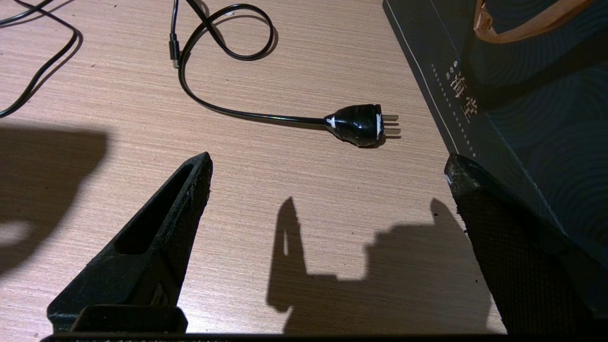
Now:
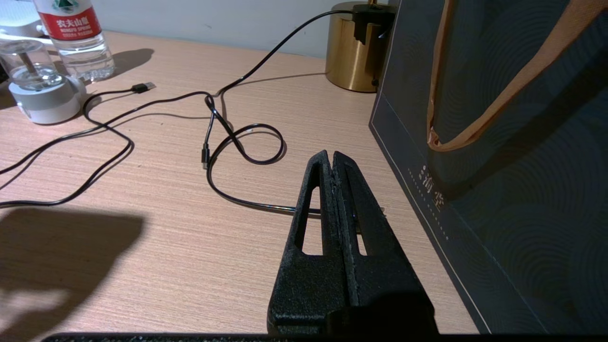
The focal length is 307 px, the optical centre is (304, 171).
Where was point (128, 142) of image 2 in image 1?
[74, 33]
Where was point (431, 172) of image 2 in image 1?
[465, 71]
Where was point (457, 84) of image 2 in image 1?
out of view
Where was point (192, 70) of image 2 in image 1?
out of view
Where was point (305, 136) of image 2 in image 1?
[301, 20]
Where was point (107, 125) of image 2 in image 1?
[42, 9]
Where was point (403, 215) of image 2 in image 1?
[421, 124]
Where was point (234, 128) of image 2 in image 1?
[210, 11]
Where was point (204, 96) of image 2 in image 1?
out of view
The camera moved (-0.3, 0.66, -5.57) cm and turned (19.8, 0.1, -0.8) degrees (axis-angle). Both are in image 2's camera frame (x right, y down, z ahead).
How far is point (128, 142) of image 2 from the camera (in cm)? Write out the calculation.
In image 1: (74, 33)
Lens distortion: small
With the camera's turn undone = (74, 33) rotated by (-19.8, -0.1, 0.8) degrees = (94, 144)
Disparity in x = 94 - 128 = -34 px
Pixels from centre = 94 - 304 = -210 px
Depth = (focal length * move right - pixels from centre * move ahead) / disparity = (307 * (-0.3) - (-210) * (-5.57)) / (-34) = (-92.1 - 1169.7) / (-34) = -1261.8 / (-34) = 37.1 cm
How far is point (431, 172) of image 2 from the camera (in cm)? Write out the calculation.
In image 1: (465, 71)
Lens distortion: small
With the camera's turn undone = (465, 71) rotated by (-19.8, -0.1, 0.8) degrees = (457, 183)
Disparity in x = 457 - 431 = 26 px
Pixels from centre = 457 - 304 = 153 px
Depth = (focal length * move right - pixels from centre * move ahead) / disparity = (307 * (-0.3) - 153 * (-5.57)) / 26 = (-92.1 - (-852.21)) / 26 = 760.11 / 26 = 29.2 cm
